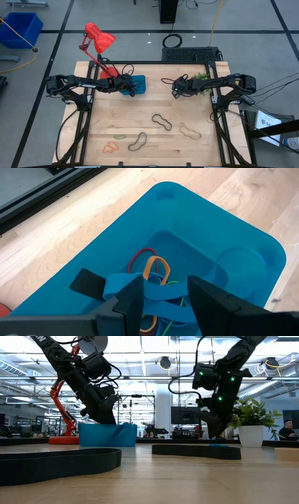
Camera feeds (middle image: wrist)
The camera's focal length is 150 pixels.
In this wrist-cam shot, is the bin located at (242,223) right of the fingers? yes
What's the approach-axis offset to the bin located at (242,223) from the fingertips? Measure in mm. 33
